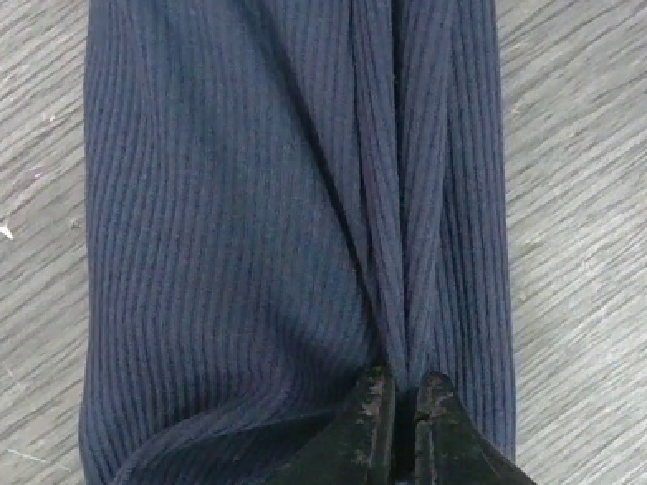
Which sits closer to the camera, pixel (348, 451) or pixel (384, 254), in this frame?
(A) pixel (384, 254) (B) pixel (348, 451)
(B)
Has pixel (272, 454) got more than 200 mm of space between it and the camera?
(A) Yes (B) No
(B)
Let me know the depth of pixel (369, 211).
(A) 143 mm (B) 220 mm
(A)
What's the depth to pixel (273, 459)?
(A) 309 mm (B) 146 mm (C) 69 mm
(B)
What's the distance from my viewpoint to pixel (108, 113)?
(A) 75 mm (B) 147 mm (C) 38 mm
(B)
